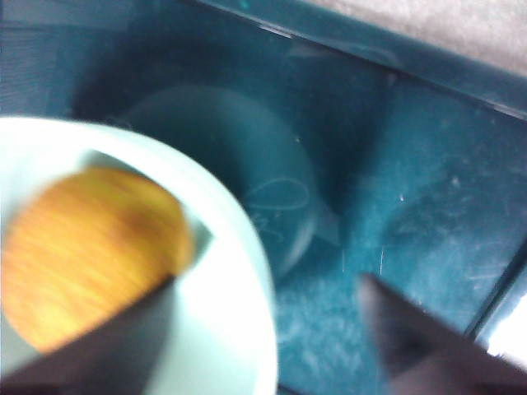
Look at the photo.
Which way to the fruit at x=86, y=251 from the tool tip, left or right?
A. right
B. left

B. left

